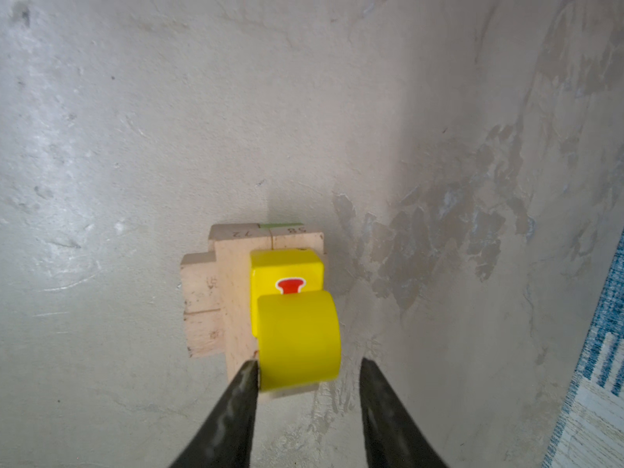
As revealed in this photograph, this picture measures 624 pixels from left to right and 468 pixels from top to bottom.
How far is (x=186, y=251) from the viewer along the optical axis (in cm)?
16.5

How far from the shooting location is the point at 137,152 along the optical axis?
0.474 ft

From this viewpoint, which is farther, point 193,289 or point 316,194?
point 316,194

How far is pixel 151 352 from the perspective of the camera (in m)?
0.18

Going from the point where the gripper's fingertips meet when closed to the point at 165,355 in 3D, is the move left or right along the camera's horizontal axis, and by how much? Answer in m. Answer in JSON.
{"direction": "left", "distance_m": 0.097}

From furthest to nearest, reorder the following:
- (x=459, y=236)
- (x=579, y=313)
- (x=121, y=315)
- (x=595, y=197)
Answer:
(x=579, y=313) > (x=595, y=197) > (x=459, y=236) > (x=121, y=315)

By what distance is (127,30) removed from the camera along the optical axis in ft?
0.43

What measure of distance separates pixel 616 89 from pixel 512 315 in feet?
0.69

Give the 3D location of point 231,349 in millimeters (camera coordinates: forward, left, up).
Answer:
(127, 38, -52)

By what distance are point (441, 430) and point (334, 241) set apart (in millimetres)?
248

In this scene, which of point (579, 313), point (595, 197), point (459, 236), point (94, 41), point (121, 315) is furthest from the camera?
point (579, 313)

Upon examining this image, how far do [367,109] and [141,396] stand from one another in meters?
0.24

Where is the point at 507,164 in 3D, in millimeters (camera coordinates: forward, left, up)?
(220, -163, 54)

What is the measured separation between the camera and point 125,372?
174 millimetres

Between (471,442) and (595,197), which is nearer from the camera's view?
(595,197)

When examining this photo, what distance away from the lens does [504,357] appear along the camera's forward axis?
287 mm

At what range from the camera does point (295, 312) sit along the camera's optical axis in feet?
0.31

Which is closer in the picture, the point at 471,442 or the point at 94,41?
the point at 94,41

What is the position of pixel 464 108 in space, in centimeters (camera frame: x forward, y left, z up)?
(19.5, -11.3, 8.7)

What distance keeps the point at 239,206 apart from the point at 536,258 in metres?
0.28

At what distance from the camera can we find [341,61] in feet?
0.53

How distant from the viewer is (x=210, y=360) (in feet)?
0.62

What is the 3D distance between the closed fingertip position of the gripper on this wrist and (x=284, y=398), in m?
0.15

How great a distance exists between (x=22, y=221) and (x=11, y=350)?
2.91 inches

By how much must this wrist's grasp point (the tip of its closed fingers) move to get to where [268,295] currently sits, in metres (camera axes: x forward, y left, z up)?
(0.007, 0.015, 0.027)

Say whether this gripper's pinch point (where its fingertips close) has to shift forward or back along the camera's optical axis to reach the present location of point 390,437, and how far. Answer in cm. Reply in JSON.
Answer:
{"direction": "back", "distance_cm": 3.0}

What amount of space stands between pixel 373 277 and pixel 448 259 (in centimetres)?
7.2
